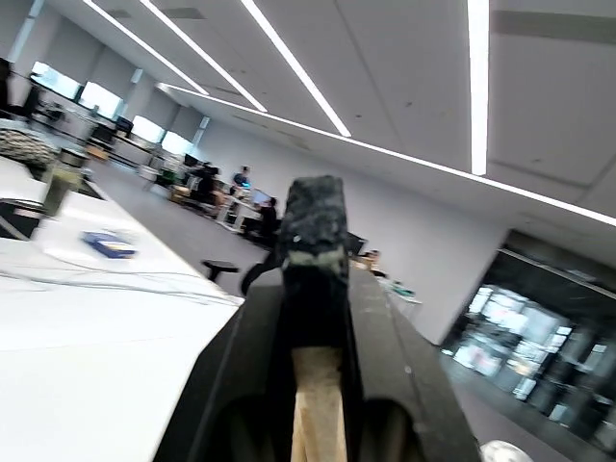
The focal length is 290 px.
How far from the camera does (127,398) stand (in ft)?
1.22

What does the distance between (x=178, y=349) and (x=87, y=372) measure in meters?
0.15

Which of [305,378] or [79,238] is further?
[79,238]

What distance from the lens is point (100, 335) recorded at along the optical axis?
458 mm

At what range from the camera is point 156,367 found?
453mm

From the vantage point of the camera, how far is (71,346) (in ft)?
1.33

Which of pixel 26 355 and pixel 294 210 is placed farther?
pixel 26 355

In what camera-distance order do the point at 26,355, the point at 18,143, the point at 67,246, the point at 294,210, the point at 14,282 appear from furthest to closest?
the point at 18,143 > the point at 67,246 > the point at 14,282 > the point at 26,355 > the point at 294,210

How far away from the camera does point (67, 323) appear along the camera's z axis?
44.7 centimetres

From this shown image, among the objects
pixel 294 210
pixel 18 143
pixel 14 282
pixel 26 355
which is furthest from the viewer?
pixel 18 143

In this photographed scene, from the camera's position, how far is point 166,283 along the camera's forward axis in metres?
0.74

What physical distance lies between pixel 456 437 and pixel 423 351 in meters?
0.02

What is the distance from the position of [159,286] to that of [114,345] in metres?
0.28

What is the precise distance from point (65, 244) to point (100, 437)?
21.50 inches

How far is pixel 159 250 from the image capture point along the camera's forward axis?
93.8 cm

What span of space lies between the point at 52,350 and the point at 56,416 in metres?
0.11

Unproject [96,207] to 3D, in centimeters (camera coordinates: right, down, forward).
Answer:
(-77.5, -15.7, 104.1)

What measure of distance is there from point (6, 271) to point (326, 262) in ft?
2.20

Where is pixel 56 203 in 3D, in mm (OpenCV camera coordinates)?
(-683, -127, 772)

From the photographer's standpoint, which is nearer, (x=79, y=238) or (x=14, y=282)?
(x=14, y=282)

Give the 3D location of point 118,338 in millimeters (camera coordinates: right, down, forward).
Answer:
(-315, 140, 472)

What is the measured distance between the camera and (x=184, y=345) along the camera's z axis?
21.23 inches

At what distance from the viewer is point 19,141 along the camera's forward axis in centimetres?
109.7
